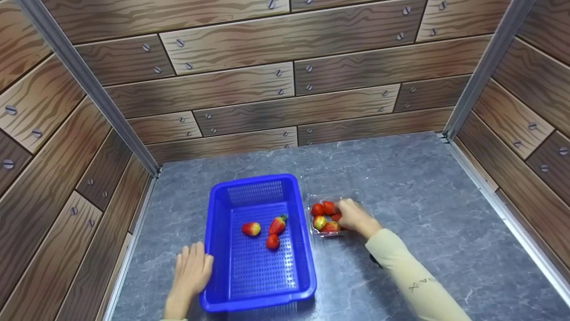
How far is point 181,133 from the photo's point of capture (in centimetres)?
89.5

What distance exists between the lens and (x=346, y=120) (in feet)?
2.93

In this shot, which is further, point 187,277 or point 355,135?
point 355,135

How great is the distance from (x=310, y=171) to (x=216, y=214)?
0.36 m

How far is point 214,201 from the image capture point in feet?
2.34

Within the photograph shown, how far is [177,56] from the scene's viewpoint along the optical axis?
685 mm

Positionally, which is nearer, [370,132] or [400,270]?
[400,270]

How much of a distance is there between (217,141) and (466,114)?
923 mm

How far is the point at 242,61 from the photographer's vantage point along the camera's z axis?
70.8 cm

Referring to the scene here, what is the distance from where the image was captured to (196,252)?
60.0cm

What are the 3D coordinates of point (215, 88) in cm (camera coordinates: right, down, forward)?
(-19.1, -21.1, 76.9)

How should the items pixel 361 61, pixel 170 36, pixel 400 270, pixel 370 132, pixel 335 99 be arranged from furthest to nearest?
pixel 370 132 → pixel 335 99 → pixel 361 61 → pixel 170 36 → pixel 400 270

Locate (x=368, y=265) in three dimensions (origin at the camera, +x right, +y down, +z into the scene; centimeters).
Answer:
(24.9, 29.6, 65.0)

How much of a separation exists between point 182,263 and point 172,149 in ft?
1.66

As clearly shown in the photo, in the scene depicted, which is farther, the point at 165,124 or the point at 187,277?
the point at 165,124

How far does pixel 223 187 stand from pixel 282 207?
0.20 m

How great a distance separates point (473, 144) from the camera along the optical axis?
873 mm

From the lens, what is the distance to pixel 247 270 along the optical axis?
0.67m

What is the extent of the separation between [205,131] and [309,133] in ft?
1.29

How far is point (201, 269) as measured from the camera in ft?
1.83

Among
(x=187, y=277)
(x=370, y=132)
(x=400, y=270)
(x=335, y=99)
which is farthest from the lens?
(x=370, y=132)

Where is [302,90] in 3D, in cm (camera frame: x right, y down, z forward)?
(8.6, -21.1, 78.9)

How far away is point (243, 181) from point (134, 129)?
45.4 cm
